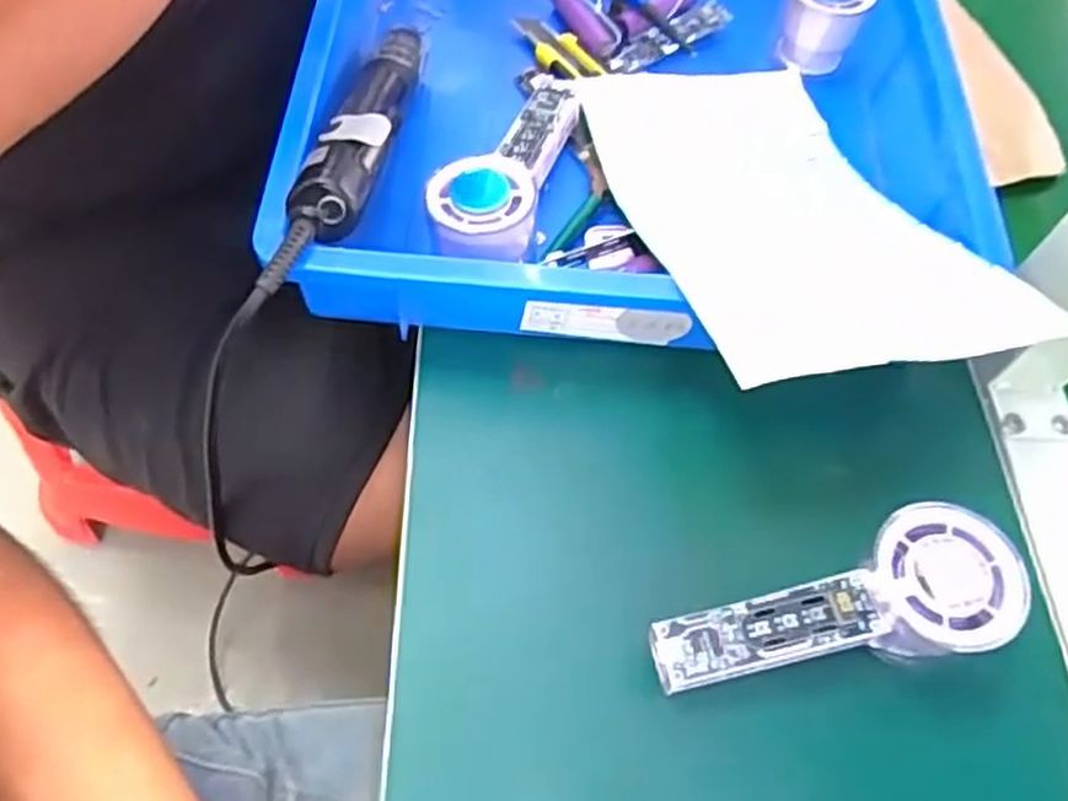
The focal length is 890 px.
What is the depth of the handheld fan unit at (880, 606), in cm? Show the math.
Opposite edges: (650, 629), (1031, 579)
Real size across the line of sight: about 16.4 cm
Size in pixels = sqrt((1031 - 650)^2 + (629 - 579)^2) = 384 px
Depth = focal length * real size / size in pixels = 890 * 16.4 / 384 = 38.0 cm
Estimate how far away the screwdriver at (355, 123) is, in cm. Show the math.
Opposite edges: (412, 29), (313, 238)
Real size across the line of sight: about 12.8 cm
Size in pixels = sqrt((412 - 313)^2 + (238 - 29)^2) = 231 px
Depth = focal length * real size / size in pixels = 890 * 12.8 / 231 = 49.3 cm
